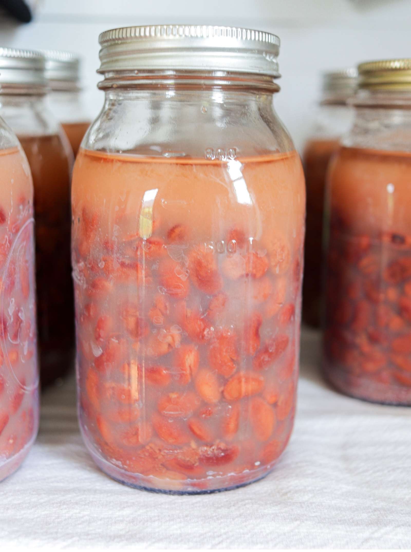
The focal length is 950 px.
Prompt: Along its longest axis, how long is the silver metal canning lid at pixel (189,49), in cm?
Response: 6.7cm

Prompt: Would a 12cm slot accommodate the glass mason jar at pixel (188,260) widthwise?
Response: yep

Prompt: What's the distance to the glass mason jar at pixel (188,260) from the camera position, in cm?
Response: 37.1cm

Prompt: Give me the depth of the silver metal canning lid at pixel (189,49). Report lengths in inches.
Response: 14.0in

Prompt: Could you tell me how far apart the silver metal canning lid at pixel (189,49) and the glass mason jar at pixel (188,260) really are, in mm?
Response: 80mm

